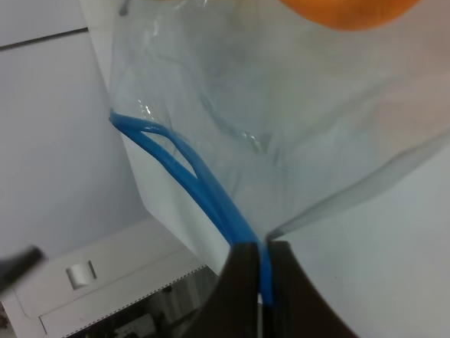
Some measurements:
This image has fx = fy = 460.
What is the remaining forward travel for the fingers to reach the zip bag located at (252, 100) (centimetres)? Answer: 20.7 centimetres
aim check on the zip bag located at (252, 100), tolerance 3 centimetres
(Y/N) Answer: Y
